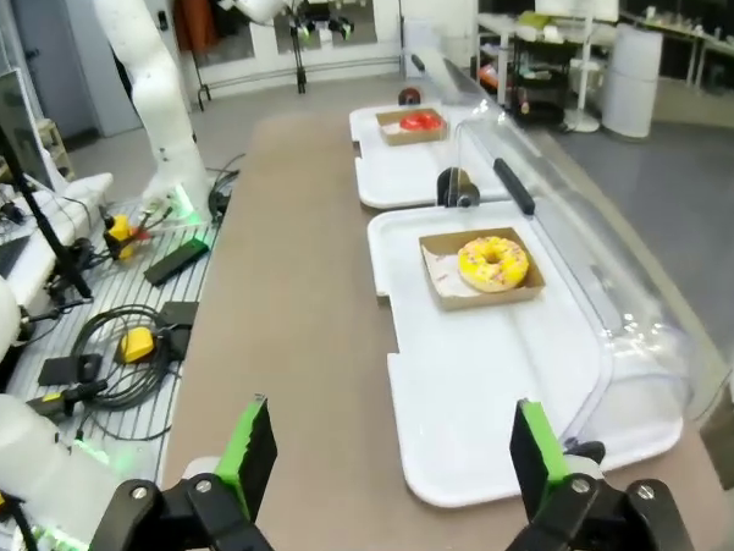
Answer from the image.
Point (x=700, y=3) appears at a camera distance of 3.14 m.
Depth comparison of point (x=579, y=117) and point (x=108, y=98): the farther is point (x=108, y=98).
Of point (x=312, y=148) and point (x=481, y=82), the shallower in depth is point (x=312, y=148).
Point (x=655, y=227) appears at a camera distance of 2.05 m.
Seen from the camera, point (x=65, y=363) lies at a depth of 0.70 m.
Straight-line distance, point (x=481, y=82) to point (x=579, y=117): 0.90 m.
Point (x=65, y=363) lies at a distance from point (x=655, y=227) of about 2.58 m.
